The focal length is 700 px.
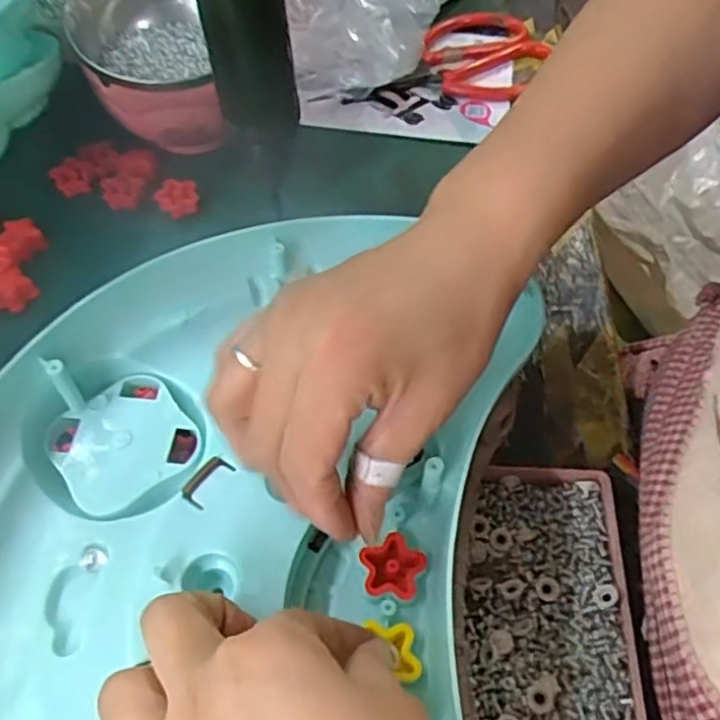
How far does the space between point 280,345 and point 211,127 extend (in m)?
0.26

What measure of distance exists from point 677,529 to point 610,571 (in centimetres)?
7.6

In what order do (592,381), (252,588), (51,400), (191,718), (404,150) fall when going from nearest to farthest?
(191,718), (252,588), (51,400), (592,381), (404,150)

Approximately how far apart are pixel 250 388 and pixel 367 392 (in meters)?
0.05

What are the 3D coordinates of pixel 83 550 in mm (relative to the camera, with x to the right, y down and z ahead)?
(-108, 74, 274)

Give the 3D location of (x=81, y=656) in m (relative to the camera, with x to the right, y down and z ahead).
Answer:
(-0.100, 0.107, 0.252)

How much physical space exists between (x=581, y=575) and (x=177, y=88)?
33.5 cm

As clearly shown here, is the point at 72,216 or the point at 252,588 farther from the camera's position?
the point at 72,216

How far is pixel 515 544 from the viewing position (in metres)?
0.32

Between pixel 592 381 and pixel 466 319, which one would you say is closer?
pixel 466 319

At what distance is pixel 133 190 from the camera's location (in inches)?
17.27

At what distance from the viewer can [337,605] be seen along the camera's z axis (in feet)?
0.92

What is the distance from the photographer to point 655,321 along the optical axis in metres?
1.04

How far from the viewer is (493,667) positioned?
0.928 ft

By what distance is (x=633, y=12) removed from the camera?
0.27 metres

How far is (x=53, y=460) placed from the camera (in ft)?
0.96

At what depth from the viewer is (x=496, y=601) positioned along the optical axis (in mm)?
301

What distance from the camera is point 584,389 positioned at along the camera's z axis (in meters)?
0.37

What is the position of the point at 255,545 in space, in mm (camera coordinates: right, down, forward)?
(-40, 71, 270)

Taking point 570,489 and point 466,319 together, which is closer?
point 466,319

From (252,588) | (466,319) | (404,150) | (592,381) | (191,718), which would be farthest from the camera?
(404,150)

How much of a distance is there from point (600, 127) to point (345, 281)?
11.5cm

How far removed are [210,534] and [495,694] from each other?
0.13 metres
